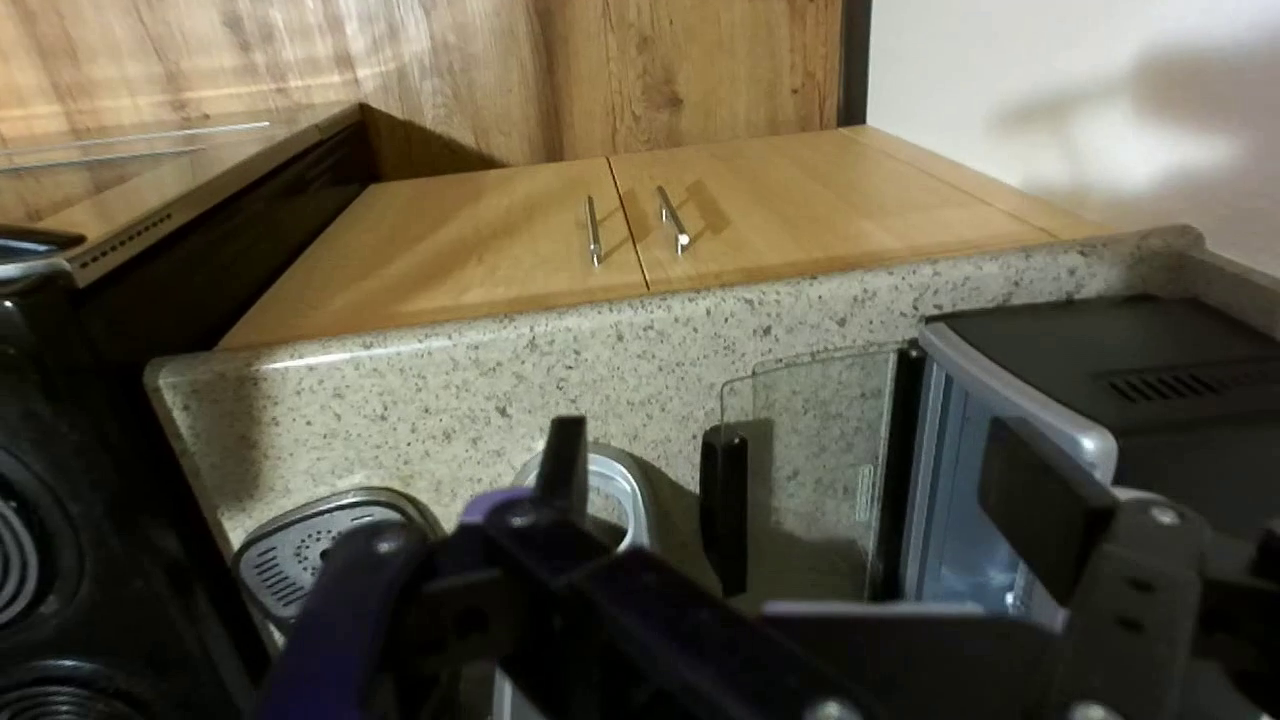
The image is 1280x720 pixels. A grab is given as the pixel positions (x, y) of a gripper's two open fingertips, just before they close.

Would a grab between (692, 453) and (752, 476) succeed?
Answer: Yes

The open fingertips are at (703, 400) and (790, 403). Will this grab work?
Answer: No

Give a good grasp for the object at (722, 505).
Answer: [[686, 496], [755, 488]]

